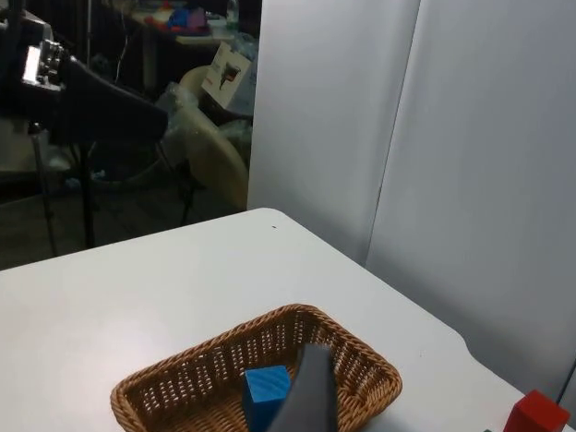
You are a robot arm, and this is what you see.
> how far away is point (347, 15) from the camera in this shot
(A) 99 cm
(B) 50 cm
A
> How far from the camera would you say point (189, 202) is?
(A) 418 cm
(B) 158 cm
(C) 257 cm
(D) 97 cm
C
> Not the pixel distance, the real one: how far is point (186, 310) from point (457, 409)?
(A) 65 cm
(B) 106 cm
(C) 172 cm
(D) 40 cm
D
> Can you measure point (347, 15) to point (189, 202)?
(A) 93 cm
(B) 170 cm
B
